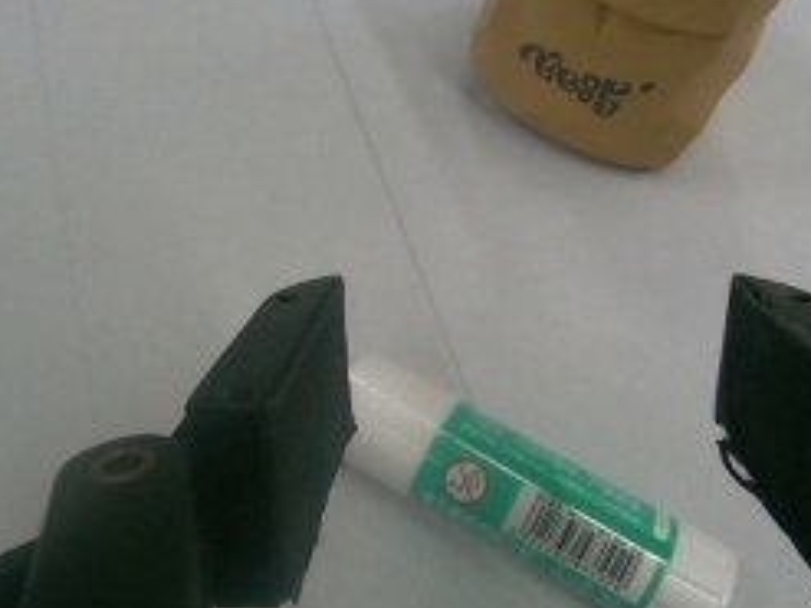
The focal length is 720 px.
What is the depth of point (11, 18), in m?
0.23
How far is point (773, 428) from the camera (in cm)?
8.7
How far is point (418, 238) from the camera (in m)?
0.21
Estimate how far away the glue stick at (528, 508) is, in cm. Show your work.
Real span ≈ 2.2 cm
Edge pixels: (506, 547), (557, 458)
Span in the image = sqrt((557 - 506)^2 + (547 - 458)^2) = 103 px
Depth = focal length * real span / span in the image = 720 * 2.2 / 103 = 15.4 cm
